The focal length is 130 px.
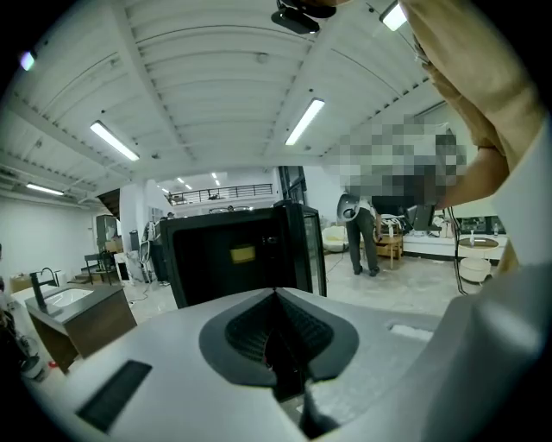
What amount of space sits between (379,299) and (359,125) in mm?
3839

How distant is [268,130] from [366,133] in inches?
99.14

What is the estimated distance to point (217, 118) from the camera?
2007 mm

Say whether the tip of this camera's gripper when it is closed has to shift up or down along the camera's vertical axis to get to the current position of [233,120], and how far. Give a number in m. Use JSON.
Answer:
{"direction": "up", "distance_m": 2.089}

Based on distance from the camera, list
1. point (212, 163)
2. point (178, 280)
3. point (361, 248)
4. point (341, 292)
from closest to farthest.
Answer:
point (178, 280)
point (341, 292)
point (361, 248)
point (212, 163)

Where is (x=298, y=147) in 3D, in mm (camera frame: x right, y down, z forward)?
(712, -2291, 3620)

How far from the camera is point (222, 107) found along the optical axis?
175.9cm

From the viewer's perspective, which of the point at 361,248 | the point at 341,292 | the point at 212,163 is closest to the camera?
the point at 341,292

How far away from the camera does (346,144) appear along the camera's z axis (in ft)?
10.786

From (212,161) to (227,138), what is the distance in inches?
41.58

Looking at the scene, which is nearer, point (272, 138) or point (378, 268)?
point (378, 268)

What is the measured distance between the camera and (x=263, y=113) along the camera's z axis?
211.7 centimetres

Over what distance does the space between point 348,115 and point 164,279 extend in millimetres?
5514

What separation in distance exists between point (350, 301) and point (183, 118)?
4.055 meters

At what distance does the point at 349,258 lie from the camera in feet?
9.712

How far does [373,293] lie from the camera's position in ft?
4.933

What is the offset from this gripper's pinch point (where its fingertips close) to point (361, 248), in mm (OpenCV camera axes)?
(1970, 534, 2546)

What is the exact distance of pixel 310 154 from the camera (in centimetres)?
415.1

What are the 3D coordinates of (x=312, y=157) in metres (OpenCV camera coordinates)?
(1.321, -2.310, 4.273)

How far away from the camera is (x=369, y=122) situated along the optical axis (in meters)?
2.371

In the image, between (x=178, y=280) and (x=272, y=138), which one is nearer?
(x=178, y=280)

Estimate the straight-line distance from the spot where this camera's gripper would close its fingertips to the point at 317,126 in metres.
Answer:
3.651

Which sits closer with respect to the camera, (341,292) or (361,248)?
(341,292)

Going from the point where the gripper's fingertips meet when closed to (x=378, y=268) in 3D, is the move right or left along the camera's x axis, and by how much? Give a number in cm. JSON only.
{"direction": "right", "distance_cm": 183.5}

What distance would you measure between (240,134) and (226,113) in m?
0.716

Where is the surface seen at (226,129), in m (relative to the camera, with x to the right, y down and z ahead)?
(-1.058, -2.006, 2.390)

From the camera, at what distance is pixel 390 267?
78.35 inches
